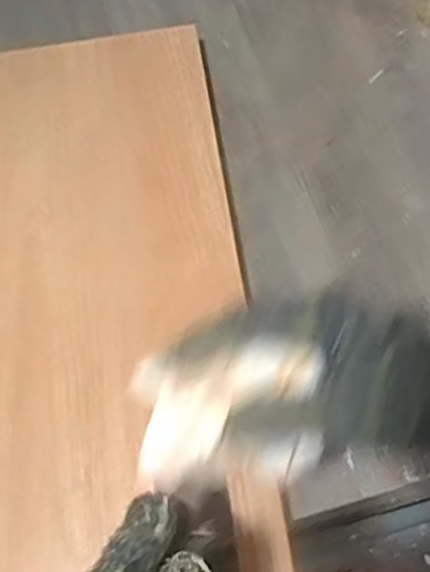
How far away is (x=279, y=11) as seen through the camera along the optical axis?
1.906 feet

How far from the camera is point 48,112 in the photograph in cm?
51.3

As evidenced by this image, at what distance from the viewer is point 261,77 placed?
0.547 metres

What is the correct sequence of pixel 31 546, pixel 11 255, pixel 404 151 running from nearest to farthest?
1. pixel 31 546
2. pixel 11 255
3. pixel 404 151

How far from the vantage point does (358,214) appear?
0.482m

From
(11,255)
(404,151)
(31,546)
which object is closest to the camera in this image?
(31,546)

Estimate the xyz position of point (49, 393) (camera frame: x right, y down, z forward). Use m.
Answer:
(-0.105, 0.071, 0.408)

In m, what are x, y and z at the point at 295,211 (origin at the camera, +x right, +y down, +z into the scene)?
(0.063, -0.055, 0.489)

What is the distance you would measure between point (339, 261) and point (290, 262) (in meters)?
0.036

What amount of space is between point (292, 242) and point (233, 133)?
0.366 ft

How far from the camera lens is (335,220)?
0.481 metres

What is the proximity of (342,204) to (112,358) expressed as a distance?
0.212m

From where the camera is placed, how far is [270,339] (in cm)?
28.0

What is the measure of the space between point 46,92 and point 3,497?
31.2 centimetres

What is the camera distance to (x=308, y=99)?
0.536 m

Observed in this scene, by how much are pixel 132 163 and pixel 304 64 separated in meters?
0.181

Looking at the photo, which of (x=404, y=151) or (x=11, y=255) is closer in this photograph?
(x=11, y=255)

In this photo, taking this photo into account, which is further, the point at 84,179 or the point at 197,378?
the point at 84,179

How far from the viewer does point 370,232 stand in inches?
18.65

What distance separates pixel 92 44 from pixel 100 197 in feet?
0.480

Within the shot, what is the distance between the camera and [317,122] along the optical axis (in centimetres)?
52.5

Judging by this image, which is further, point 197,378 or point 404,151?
point 404,151

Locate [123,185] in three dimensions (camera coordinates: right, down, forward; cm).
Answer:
(-6.6, -7.2, 47.9)
